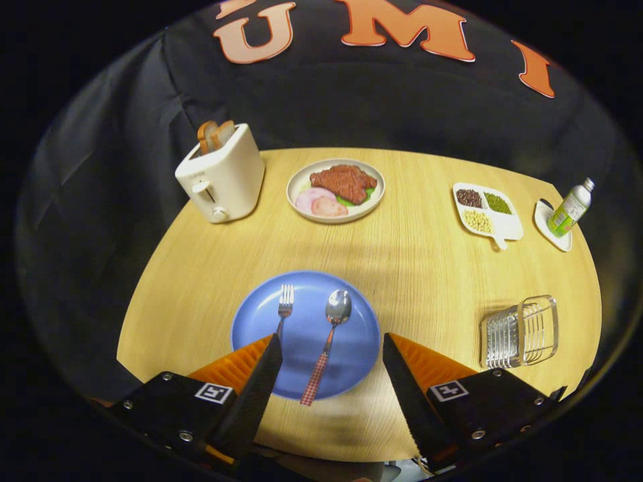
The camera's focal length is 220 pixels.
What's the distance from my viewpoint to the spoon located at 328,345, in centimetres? 25.1 centimetres
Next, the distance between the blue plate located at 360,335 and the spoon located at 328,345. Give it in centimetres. 4.3 centimetres
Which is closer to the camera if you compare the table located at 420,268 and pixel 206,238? the table located at 420,268
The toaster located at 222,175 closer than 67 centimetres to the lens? yep
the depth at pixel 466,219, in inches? 13.4 inches
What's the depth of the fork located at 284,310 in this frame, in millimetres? 291 millimetres
